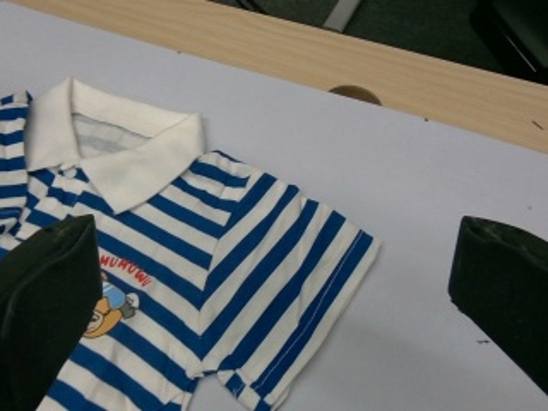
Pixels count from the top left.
**Estimate how far the spot at (x=33, y=391) lies from the spot at (x=201, y=81) in the physical scene.
A) 26.5 centimeters B) 15.8 centimeters**
A) 26.5 centimeters

**How do the spot at (x=33, y=391) and the spot at (x=483, y=233) compare, which is closer to the camera?
A) the spot at (x=483, y=233) B) the spot at (x=33, y=391)**
B) the spot at (x=33, y=391)

**Find the distance between the spot at (x=312, y=107) and the spot at (x=324, y=50).
A) 2.0 centimeters B) 9.7 centimeters C) 4.4 centimeters**
B) 9.7 centimeters

